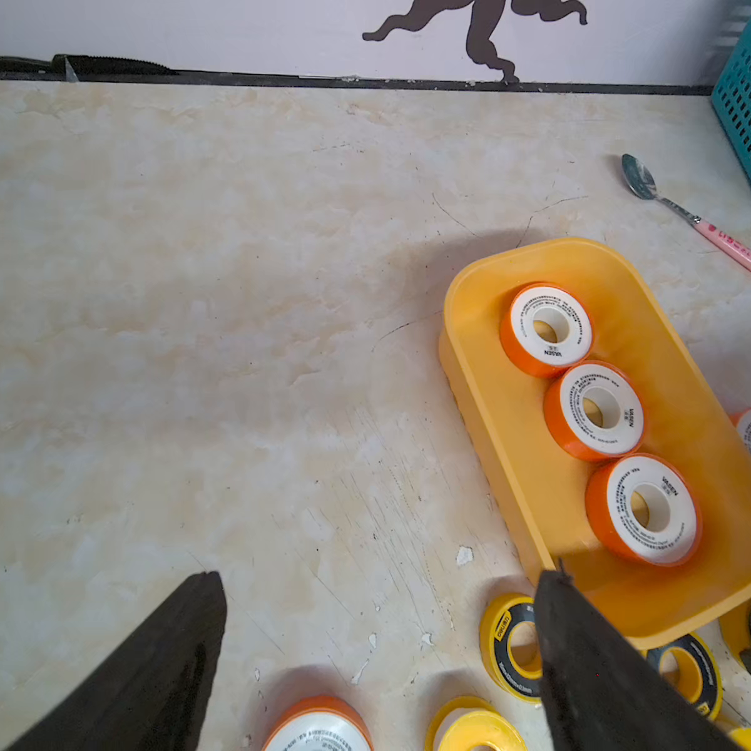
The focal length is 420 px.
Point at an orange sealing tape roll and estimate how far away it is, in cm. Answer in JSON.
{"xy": [592, 402], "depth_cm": 34.0}
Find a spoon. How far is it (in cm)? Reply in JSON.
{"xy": [638, 176], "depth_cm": 42.8}
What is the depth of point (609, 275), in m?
0.328
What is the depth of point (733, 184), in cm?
45.5
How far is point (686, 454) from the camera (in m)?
0.305
